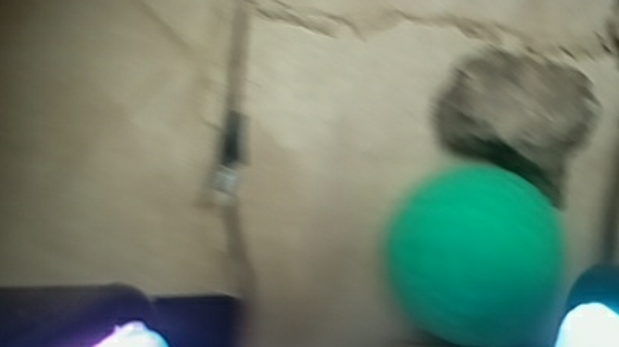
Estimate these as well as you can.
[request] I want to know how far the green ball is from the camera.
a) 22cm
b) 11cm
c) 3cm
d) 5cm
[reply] b
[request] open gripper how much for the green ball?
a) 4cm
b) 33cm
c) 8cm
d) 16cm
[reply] a
